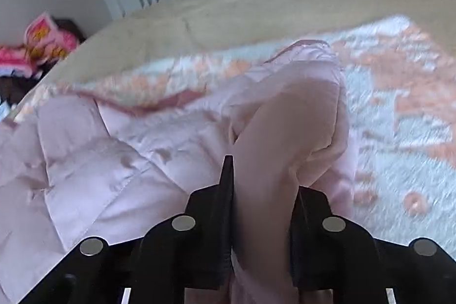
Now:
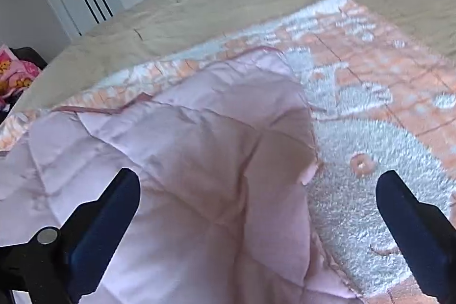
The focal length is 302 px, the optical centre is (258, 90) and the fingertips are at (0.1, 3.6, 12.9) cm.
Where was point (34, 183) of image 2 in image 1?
[38, 174]
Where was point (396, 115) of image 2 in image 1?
[455, 156]
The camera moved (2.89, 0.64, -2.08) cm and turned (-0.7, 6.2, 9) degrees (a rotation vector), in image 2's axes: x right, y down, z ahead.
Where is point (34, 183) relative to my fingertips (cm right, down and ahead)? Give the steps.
In image 1: (38, 174)
Lens distortion: too large to triangulate
Depth by eye ≈ 21.4 cm
Right of the camera ≈ -20.9 cm
Down from the camera ≈ 8.7 cm
From the fingertips = (right, down, depth) - fingertips = (-20.9, 8.7, 21.4) - (0.1, 3.6, 12.9) = (-21.0, 5.1, 8.5) cm
Would closing now pinch that exact spot? no
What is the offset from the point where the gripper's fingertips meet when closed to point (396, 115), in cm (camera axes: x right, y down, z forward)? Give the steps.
In image 1: (455, 156)
Lens distortion: too large to triangulate
Depth by eye ≈ 27.4 cm
Right of the camera ≈ 13.6 cm
Down from the camera ≈ 2.5 cm
From the fingertips = (right, down, depth) - fingertips = (13.6, 2.5, 27.4) - (0.1, 3.6, 12.9) = (13.5, -1.1, 14.5) cm
Would closing now pinch that exact spot? no
